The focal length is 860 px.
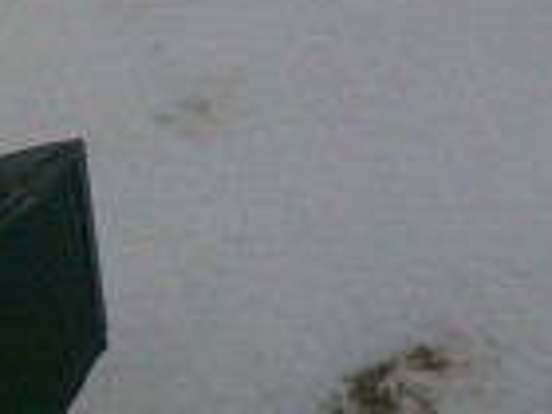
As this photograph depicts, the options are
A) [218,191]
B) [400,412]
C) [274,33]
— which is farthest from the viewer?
[274,33]

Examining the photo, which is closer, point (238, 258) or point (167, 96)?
point (238, 258)

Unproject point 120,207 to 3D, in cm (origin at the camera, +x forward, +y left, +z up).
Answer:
(17.1, 2.9, 0.0)

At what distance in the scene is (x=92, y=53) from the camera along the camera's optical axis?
0.194 m

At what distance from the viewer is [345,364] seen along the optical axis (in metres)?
0.150

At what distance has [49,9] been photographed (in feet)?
0.663

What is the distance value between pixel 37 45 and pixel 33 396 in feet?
0.414

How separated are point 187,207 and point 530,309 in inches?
2.66

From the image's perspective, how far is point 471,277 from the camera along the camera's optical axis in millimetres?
157

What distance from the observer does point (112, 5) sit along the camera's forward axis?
0.202 metres

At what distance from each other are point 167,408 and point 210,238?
3.3 cm

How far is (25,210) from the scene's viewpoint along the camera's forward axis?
8.4 centimetres

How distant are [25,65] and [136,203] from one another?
45 millimetres

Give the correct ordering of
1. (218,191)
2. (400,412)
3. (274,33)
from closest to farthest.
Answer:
(400,412), (218,191), (274,33)

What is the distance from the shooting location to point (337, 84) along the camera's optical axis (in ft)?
0.606

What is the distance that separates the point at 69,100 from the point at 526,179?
3.79 inches

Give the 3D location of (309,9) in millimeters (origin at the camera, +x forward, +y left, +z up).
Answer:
(198, -8, 46)

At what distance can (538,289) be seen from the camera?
0.155 metres

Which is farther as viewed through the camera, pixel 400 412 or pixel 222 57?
pixel 222 57

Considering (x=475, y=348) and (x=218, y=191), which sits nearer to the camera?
(x=475, y=348)

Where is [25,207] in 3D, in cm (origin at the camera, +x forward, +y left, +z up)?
(8.4, 2.3, 0.0)

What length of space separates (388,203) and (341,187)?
0.033 ft

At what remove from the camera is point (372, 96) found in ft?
0.598
